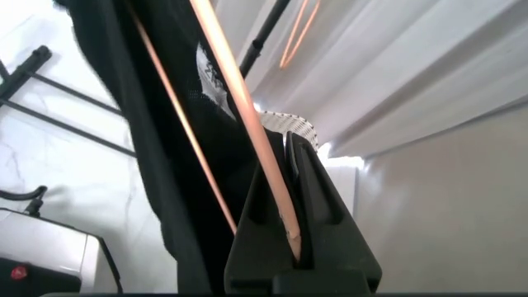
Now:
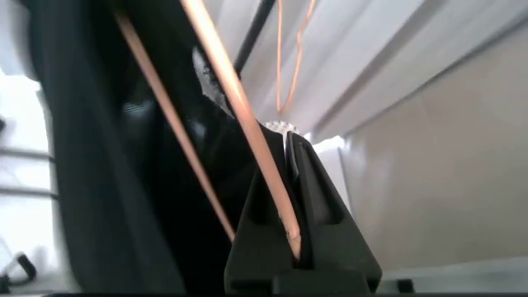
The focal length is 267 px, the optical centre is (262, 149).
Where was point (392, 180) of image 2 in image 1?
[404, 213]
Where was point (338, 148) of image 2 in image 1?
[356, 168]
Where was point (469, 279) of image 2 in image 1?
out of view
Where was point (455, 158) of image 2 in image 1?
[480, 206]
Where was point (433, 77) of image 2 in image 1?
[477, 114]
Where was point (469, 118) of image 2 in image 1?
[506, 166]
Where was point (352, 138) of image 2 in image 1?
[373, 161]
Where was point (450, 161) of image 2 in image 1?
[473, 208]
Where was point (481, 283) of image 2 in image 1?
out of view
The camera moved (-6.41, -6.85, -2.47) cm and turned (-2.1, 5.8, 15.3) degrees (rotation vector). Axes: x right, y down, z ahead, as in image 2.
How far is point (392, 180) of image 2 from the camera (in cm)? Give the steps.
In image 1: (404, 213)
Lens distortion: small
With the camera's turn undone = (404, 213) rotated by (2.1, -5.8, -15.3) degrees = (380, 166)
Shift in y = 166 - 180 = -14 px
Pixels from centre = 166 - 149 = 17 px
Depth = (focal length * move down - pixels from centre * move ahead) / shift = (267 * (-6.85) - 17 * (-2.47)) / (-14) = (-1828.95 - (-41.99)) / (-14) = -1786.96 / (-14) = 127.6 cm
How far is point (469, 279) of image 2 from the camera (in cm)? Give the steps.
In image 1: out of view, so can't triangulate
Depth by eye: about 100.1 cm
